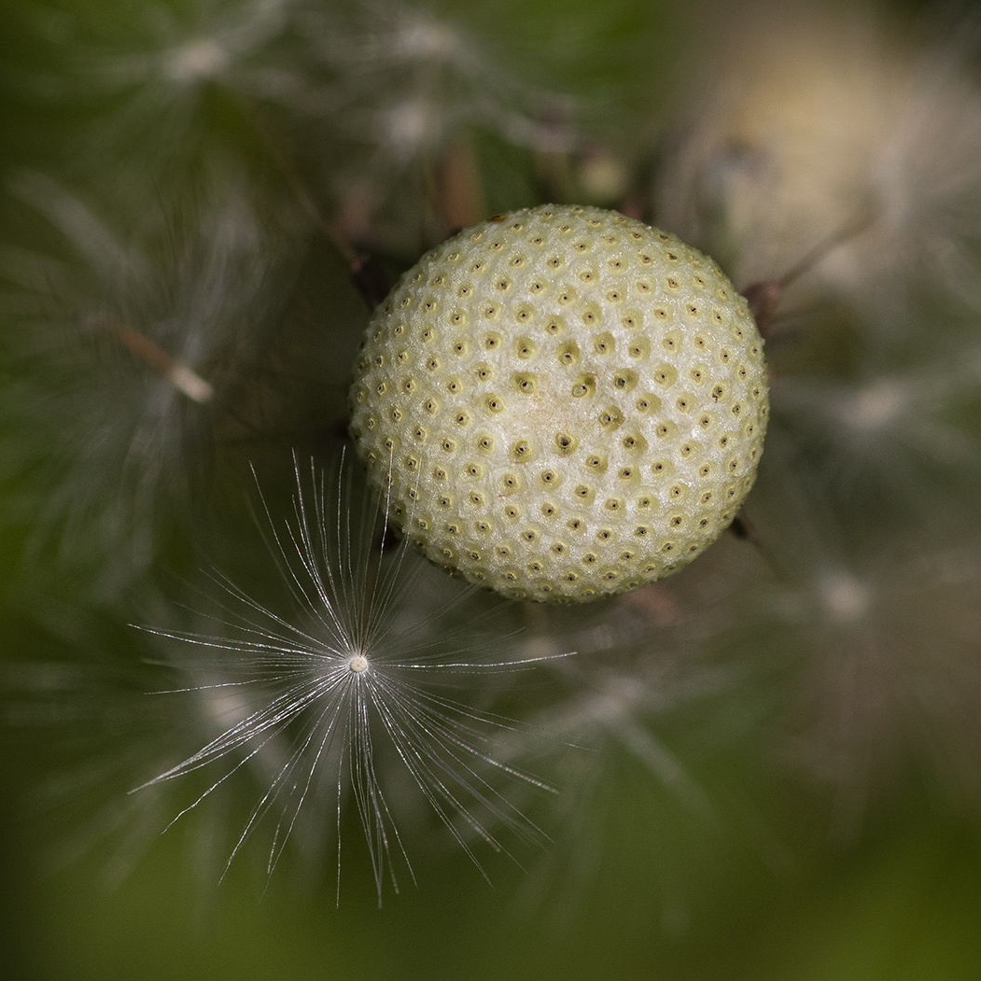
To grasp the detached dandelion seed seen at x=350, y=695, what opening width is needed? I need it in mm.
12 millimetres.
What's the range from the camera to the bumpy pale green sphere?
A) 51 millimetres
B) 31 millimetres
B) 31 millimetres
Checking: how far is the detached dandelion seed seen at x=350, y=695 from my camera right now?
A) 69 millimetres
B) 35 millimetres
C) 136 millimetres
B) 35 millimetres
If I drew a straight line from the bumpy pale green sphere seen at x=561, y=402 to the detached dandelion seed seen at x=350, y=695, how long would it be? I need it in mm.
10 millimetres.
